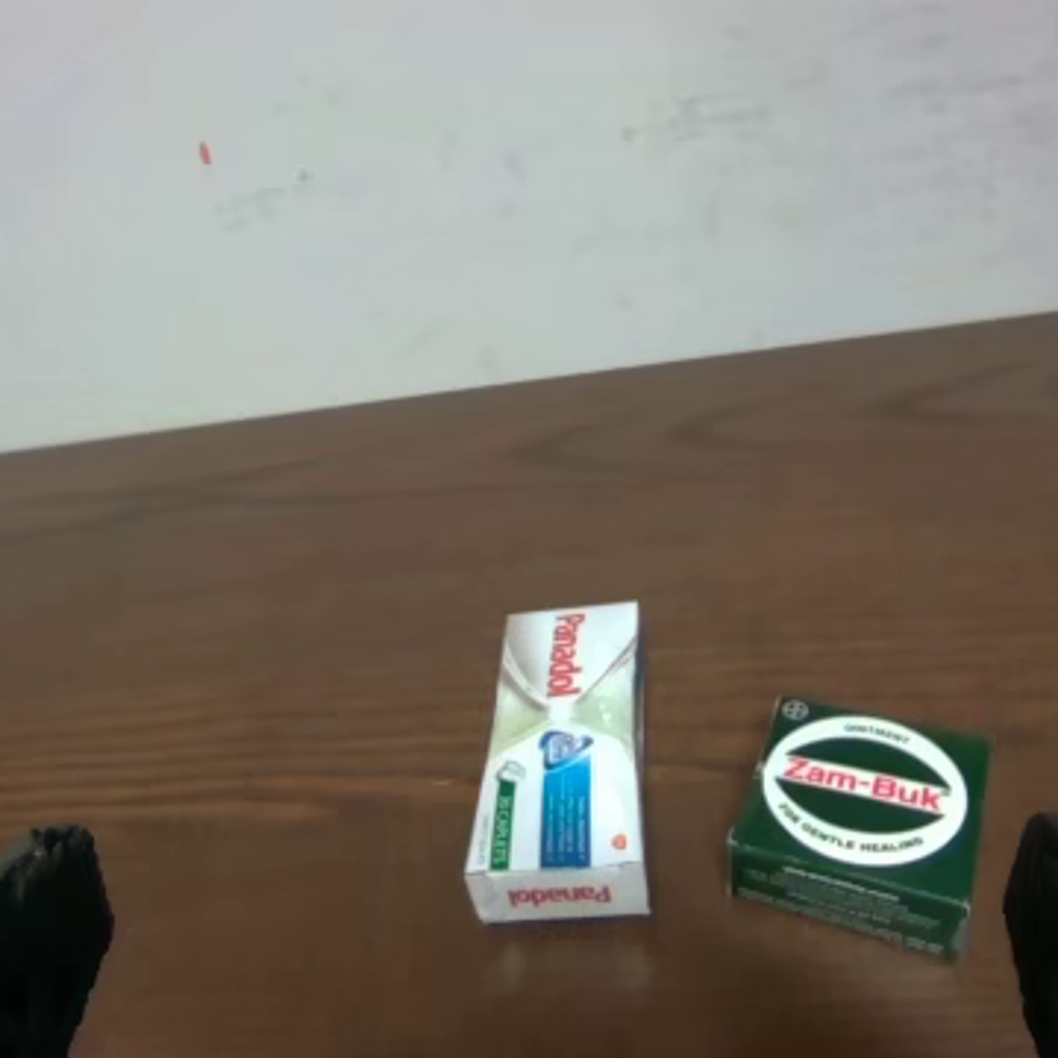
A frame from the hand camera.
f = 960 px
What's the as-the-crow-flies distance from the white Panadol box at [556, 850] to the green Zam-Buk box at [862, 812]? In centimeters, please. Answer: 8.6
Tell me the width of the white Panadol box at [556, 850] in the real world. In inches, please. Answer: 1.9
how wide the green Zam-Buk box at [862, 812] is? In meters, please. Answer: 0.061
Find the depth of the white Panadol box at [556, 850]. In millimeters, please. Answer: 268
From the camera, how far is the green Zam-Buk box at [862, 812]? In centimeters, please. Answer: 26.4
